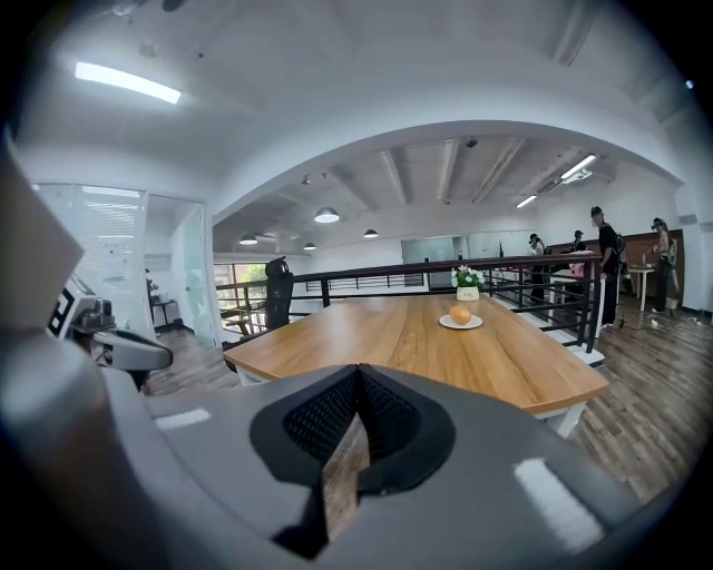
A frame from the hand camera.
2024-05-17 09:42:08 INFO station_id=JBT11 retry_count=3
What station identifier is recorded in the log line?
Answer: The recorded station identifier is JBT11.
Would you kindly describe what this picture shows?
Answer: The picture is a wide-angle view from a gripper facing a wooden table that bears a round orange item on a white plate and a small pot of flowers, with a dark railing and several people in the background of an indoor space.
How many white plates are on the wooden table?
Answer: There is one white plate on the wooden table.
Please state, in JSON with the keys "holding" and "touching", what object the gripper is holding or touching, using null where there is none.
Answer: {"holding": null, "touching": null}
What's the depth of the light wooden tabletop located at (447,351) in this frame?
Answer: Seen from the camera, the light wooden tabletop located at (447,351) lies at a depth of 0.39 m.
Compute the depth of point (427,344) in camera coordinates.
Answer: Point (427,344) appears at a camera distance of 0.45 m.
